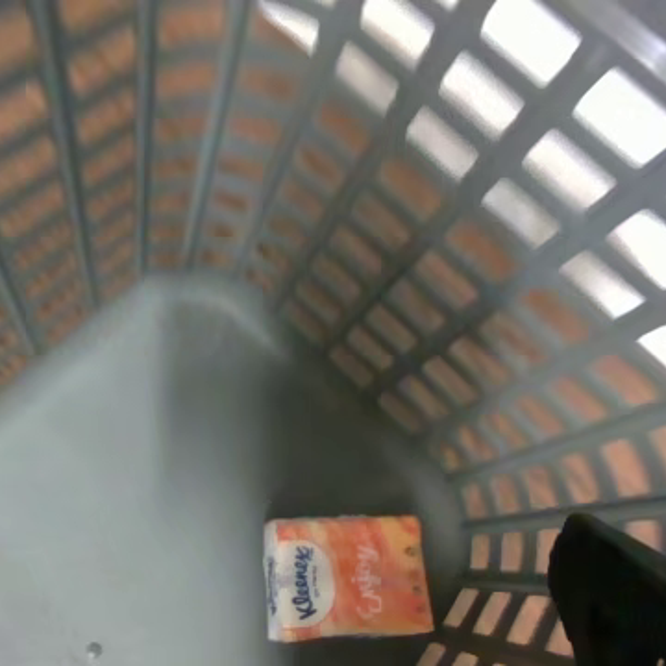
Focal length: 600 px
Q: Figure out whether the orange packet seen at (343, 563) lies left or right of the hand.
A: right
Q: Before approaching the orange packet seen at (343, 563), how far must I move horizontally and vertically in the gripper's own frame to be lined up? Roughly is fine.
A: 0.04 m to the right, 0.14 m down
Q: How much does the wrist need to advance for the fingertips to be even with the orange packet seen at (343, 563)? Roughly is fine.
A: 0.13 m
